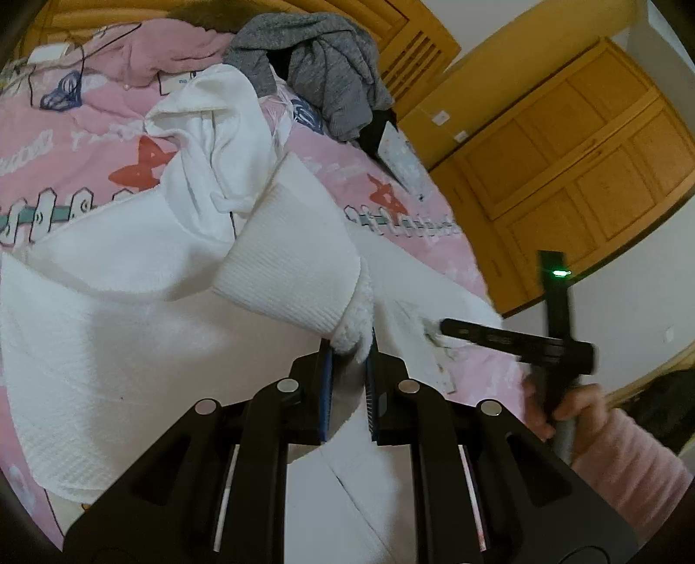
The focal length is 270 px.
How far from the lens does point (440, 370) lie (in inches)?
20.08

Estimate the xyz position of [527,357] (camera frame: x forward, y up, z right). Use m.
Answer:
(0.170, -0.066, 0.140)

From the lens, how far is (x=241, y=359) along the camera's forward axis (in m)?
0.275

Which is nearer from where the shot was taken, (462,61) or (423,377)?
(423,377)

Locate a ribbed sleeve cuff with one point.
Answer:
(296,269)

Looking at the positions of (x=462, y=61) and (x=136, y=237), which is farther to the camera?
(x=462, y=61)

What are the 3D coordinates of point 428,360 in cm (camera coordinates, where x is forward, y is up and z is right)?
(49.0, -17.1, 15.5)

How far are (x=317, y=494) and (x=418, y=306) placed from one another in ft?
1.341

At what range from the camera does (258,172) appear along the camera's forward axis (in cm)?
40.6

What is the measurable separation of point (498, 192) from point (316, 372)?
4.974 feet

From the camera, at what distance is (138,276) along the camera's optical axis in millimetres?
235

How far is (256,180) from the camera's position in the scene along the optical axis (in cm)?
40.0

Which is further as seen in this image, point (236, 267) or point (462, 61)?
point (462, 61)

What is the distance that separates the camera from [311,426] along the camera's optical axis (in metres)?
0.067

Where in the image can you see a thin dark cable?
(83, 60)

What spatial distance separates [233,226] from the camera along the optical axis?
0.346 m

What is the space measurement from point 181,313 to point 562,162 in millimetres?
1600

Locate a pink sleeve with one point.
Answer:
(626, 460)

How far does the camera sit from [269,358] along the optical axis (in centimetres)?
29.5

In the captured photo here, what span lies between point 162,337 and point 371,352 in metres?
0.245
